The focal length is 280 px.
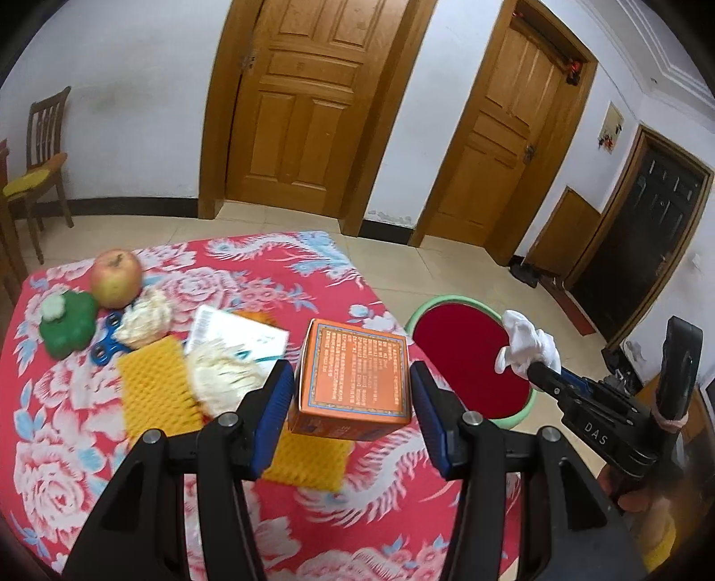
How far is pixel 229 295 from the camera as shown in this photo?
31.1 cm

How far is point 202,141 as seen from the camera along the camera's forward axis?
1.096 m

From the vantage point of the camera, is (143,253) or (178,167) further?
(178,167)

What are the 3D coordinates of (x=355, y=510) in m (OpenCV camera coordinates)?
(0.001, 0.172, 0.172)

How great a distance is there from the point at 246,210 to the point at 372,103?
3.269 ft

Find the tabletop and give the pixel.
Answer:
(66, 447)

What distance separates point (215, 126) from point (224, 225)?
0.568 metres

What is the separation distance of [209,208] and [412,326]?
1.462 meters

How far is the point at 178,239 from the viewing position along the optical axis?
1.212 m

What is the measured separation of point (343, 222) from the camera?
5.373 ft

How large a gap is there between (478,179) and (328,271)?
1.832m

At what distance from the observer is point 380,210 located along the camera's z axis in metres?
1.583

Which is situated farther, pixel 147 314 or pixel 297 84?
pixel 297 84

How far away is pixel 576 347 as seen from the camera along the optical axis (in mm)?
1485

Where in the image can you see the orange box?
(355, 381)

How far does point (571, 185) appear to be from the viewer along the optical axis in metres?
1.564

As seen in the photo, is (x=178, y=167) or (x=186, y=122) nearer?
(x=186, y=122)

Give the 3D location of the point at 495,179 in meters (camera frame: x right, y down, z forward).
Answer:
(1.067, -0.880, 1.753)

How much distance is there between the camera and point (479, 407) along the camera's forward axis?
49.3 centimetres
